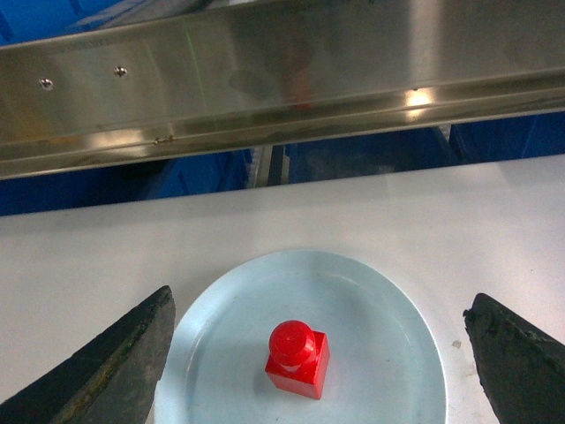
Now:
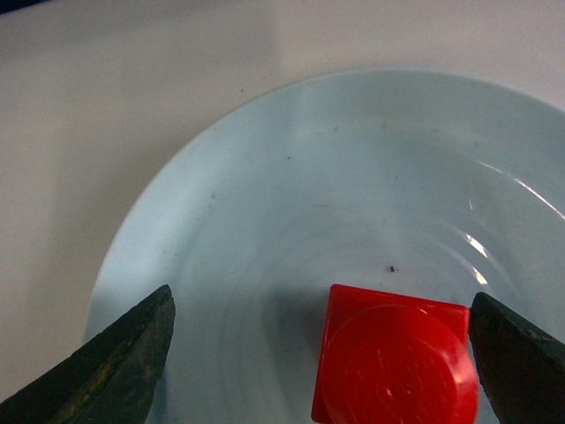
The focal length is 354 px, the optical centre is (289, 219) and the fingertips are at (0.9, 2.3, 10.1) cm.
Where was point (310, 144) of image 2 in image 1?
[284, 278]
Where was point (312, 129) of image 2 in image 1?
[286, 272]
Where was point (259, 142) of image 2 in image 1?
[260, 275]
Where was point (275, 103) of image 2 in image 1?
[270, 258]
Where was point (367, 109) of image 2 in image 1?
[311, 265]
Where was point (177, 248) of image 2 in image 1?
[213, 320]
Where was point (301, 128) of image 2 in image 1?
[281, 271]
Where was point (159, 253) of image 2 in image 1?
[205, 321]
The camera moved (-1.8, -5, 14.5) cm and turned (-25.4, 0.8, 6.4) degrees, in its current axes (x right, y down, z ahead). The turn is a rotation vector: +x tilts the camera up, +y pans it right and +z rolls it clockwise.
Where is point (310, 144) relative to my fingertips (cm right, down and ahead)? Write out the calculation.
Same point in image 1: (284, 278)
Lens distortion: small
Corrected for the turn = (284, 278) rotated by (25.4, -0.8, -6.4) degrees = (277, 119)
Shift in x = 277 - 310 = -33 px
Pixels from centre = 277 - 289 = -12 px
Depth = (focal length * move right - pixels from centre * move ahead) / shift = (354 * (-1.8) - (-12) * 14.5) / (-33) = (-637.2 - (-174)) / (-33) = -463.2 / (-33) = 14.0 cm
Right of the camera = (x - centre x) * depth / focal length = (310 - 289) * 14.0 / 354 = 0.8 cm
Down from the camera = (y - centre y) * depth / focal length = (144 - 219) * 14.0 / 354 = -3.0 cm
From the fingertips = (right, down, depth) - fingertips = (0.8, -3.0, 14.0) - (0.9, 2.3, 10.1) = (-0.1, -5.3, 3.9) cm
Would the fingertips close on that exact spot? no
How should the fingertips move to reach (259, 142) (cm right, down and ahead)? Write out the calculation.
Same point in image 1: (260, 275)
Lens distortion: small, but the shift is too small to rely on once the turn is undone
Depth ≈ 12.8 cm
Right of the camera = (x - centre x) * depth / focal length = (259 - 289) * 12.8 / 354 = -1.1 cm
Down from the camera = (y - centre y) * depth / focal length = (142 - 219) * 12.8 / 354 = -2.8 cm
From the fingertips = (right, down, depth) - fingertips = (-1.1, -2.8, 12.8) - (0.9, 2.3, 10.1) = (-2.0, -5.1, 2.7) cm
Would the fingertips close on that exact spot? no
